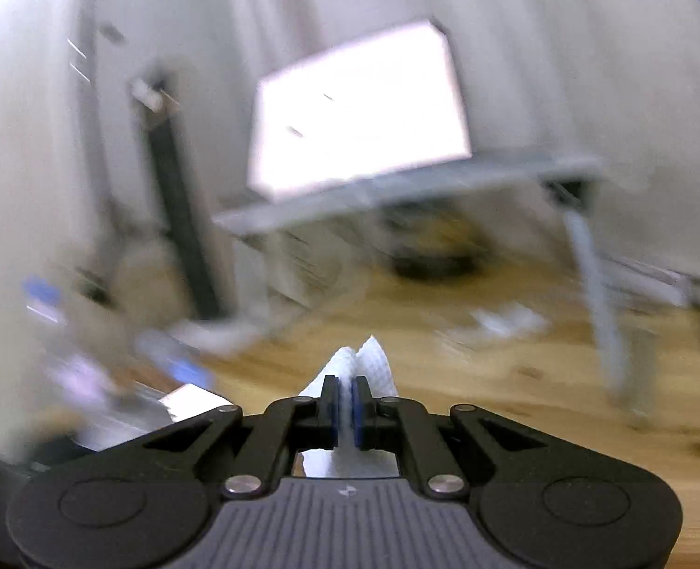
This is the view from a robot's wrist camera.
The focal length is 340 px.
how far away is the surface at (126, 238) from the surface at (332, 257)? The segment joining the surface at (332, 257) and the surface at (126, 238) has a length of 0.471 m.
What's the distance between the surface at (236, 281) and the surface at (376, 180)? The distance of the surface at (236, 281) from the surface at (376, 180) is about 0.406 m.
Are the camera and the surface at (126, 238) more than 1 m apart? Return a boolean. false
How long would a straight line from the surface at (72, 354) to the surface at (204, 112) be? The real-world distance between the surface at (72, 354) and the surface at (204, 112) is approximately 0.470 m.
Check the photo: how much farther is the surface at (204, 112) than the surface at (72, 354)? The depth gap between the surface at (72, 354) and the farther surface at (204, 112) is 0.222 m.
